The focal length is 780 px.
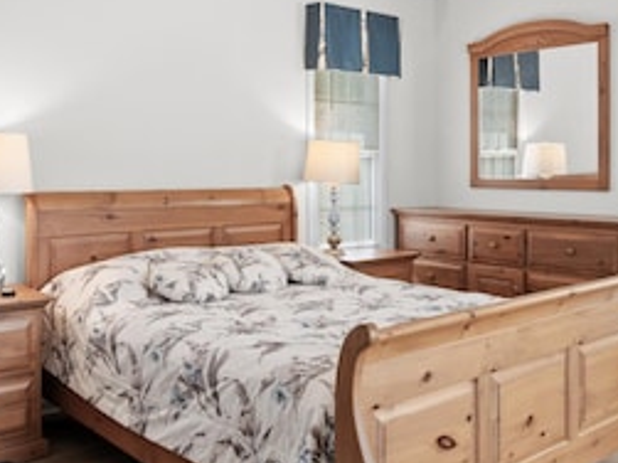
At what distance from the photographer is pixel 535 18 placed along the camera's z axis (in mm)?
5427

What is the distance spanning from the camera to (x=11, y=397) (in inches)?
139

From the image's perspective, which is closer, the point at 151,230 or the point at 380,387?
the point at 380,387

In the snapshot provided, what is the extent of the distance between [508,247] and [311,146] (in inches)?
56.7

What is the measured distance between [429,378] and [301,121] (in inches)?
122

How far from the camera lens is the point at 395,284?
412cm

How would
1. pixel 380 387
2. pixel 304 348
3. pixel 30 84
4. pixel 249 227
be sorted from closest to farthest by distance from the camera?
pixel 380 387
pixel 304 348
pixel 30 84
pixel 249 227

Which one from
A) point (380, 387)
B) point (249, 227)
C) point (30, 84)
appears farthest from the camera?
point (249, 227)

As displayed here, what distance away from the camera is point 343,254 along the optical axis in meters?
5.09

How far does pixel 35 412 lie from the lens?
3618 mm

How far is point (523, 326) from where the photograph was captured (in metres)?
2.68

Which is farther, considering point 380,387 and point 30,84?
point 30,84

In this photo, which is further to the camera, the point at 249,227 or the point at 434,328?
the point at 249,227

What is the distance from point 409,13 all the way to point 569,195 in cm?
185

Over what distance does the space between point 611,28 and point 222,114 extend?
8.55 ft

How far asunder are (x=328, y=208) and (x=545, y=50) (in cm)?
190

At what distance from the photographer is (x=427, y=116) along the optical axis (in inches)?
240

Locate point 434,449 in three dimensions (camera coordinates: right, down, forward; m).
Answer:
(0.38, 0.65, 2.38)

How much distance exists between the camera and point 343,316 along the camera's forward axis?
3.31 meters

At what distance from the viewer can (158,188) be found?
450 cm

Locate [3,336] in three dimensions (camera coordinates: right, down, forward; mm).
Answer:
(-1338, 451, 3481)

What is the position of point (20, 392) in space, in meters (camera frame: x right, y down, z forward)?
(-1.28, 0.71, 3.56)

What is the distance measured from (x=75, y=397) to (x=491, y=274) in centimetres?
277
